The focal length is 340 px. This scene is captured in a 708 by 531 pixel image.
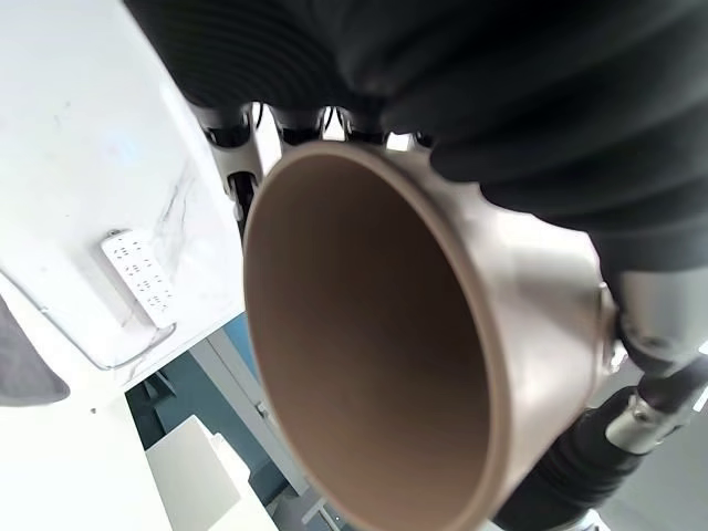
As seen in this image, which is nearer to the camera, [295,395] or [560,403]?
[560,403]

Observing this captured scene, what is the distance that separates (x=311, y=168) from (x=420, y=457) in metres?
0.100

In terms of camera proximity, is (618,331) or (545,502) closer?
(618,331)

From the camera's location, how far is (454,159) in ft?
0.201

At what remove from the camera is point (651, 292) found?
0.070 metres

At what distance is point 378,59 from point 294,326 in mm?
107

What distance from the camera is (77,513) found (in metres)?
0.336

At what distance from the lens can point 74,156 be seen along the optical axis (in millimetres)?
606

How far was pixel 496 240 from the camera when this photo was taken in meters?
0.075

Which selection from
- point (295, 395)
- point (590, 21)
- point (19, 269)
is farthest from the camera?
point (19, 269)

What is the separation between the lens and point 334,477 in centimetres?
11.7

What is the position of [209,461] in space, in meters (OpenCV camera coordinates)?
(-0.299, 0.362, 0.714)

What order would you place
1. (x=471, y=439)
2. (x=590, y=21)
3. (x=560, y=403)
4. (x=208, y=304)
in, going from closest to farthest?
(x=590, y=21)
(x=560, y=403)
(x=471, y=439)
(x=208, y=304)

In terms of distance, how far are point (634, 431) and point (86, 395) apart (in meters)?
0.707

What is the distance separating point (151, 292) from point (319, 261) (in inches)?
28.46

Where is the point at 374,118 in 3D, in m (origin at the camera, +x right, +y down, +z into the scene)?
(0.005, -0.045, 0.094)

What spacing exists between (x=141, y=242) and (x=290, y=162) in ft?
2.363

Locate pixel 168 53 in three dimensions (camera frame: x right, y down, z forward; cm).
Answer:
(-3.8, -4.8, 7.2)

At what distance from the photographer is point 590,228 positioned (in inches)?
2.27

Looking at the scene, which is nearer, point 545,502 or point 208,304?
point 545,502

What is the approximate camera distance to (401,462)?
11.6 centimetres

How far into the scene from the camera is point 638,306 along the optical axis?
0.075 metres

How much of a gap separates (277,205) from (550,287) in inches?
3.38
